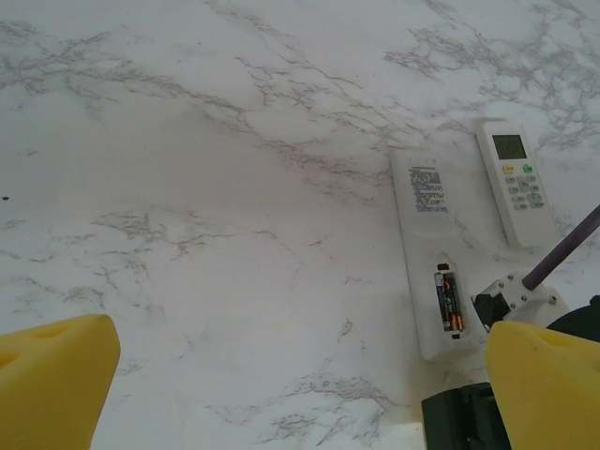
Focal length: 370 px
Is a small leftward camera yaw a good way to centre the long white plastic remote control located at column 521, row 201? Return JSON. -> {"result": "no"}
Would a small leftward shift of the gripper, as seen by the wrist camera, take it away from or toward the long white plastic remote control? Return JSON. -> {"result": "away from"}
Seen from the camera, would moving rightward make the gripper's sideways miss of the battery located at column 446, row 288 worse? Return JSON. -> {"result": "no"}
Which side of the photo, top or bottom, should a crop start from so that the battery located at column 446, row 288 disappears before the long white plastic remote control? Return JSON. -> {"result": "bottom"}
